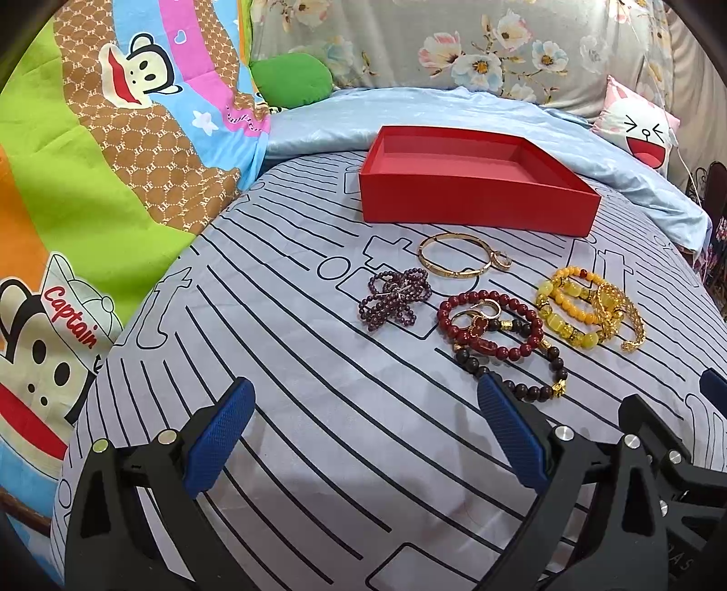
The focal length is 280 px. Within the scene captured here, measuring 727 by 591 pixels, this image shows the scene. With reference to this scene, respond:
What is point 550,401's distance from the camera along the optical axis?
0.122 meters

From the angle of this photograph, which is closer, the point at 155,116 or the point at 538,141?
the point at 155,116

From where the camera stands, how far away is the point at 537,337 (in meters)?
0.143

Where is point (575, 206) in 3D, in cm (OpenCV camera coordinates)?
(20.2, -8.5, 20.1)

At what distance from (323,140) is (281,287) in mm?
333

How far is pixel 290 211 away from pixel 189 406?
0.223 m

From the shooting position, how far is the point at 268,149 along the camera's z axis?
1.414 feet

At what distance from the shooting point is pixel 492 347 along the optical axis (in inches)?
5.57

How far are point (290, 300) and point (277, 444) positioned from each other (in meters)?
0.101

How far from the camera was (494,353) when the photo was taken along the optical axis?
14.0cm

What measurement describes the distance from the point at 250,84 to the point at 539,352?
2.943 feet

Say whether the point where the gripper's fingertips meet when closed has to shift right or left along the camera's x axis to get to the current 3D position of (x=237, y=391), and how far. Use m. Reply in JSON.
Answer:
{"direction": "left", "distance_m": 0.051}

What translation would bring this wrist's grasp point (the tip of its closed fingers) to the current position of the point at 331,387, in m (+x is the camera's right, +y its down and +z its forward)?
(-0.017, 0.015, 0.014)

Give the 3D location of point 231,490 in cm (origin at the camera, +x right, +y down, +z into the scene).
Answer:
(-6.5, 9.6, 10.1)

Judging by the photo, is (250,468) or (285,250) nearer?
(250,468)

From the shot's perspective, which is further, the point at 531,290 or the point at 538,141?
the point at 538,141

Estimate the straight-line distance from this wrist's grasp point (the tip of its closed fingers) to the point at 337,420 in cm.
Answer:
3.1

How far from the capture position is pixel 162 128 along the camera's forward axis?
11.12 inches

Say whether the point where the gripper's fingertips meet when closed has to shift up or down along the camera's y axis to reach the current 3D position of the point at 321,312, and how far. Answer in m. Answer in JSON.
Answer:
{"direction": "up", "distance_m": 0.024}

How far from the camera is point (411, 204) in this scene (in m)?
0.236

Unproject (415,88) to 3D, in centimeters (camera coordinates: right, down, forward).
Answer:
(20.8, -82.3, 87.5)

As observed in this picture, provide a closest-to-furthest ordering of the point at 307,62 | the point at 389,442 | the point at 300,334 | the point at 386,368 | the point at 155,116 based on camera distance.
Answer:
the point at 389,442
the point at 386,368
the point at 300,334
the point at 155,116
the point at 307,62

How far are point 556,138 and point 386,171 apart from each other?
0.466 meters

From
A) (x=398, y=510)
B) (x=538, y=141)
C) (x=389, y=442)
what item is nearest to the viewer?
(x=398, y=510)

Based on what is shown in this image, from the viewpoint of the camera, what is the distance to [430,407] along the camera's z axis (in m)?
0.131

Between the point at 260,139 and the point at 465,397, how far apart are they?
0.507m

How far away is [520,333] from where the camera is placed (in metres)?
0.157
